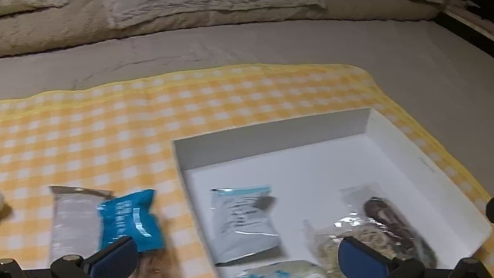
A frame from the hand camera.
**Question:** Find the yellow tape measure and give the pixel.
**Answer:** There isn't a yellow tape measure in this view.

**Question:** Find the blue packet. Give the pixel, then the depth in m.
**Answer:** (130, 220), 0.273 metres

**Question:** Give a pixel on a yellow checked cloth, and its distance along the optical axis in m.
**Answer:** (74, 131), 0.427 metres

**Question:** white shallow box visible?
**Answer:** yes

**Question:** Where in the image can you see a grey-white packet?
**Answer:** (245, 225)

